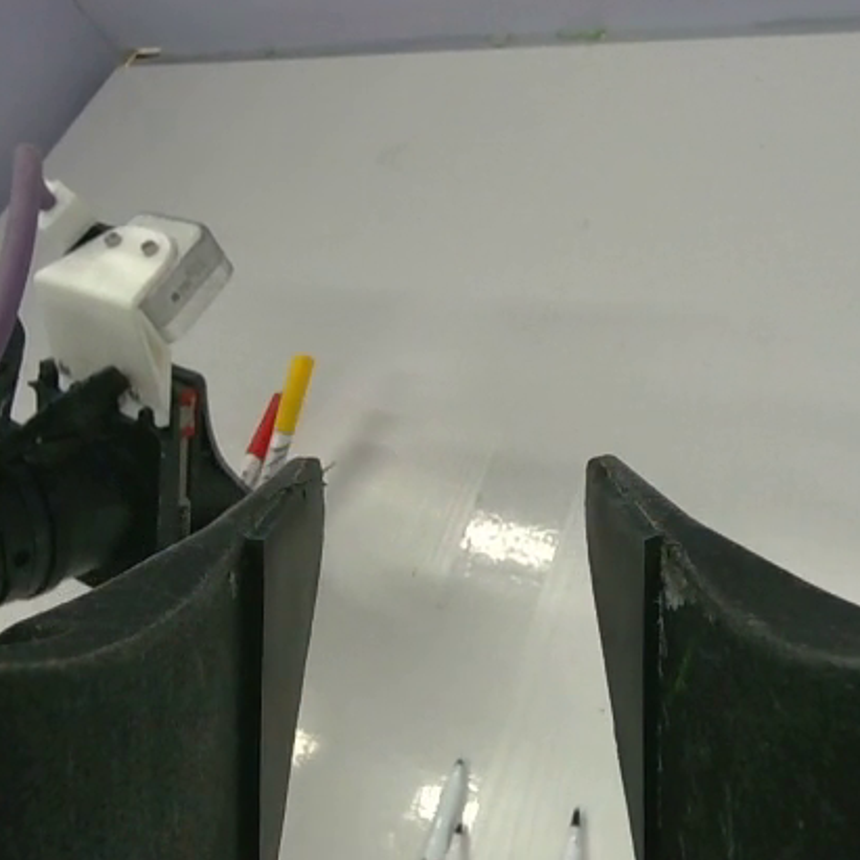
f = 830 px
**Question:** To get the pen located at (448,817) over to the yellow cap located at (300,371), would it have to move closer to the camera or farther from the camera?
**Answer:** Farther.

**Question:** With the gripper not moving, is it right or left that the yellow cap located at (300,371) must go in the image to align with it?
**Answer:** Right.

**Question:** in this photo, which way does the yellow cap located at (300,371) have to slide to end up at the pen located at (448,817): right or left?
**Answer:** Right.

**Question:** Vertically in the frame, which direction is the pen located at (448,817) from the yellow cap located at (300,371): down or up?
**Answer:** Down.

